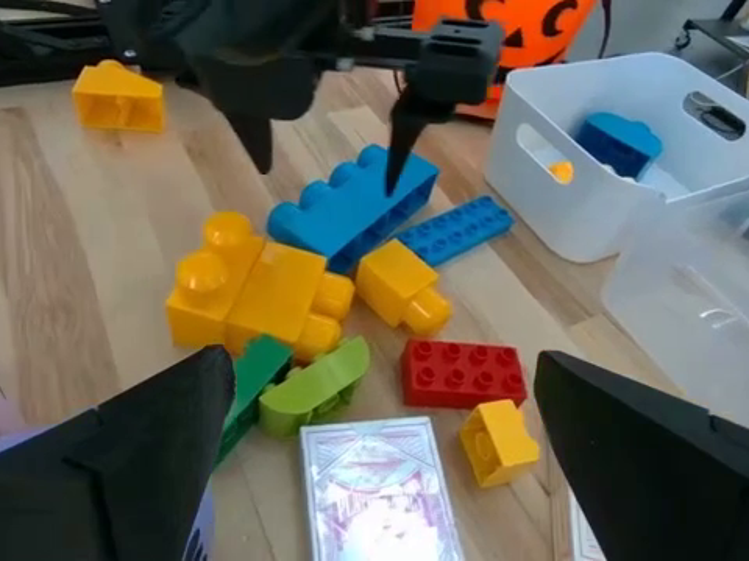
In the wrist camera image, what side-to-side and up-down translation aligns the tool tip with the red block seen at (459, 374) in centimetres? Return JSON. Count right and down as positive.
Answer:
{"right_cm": 5.5, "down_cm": 8.7}
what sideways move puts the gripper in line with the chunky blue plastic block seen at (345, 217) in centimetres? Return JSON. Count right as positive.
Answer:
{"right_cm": -0.6}
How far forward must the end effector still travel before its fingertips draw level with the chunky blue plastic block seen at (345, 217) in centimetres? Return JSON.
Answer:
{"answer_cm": 22.4}
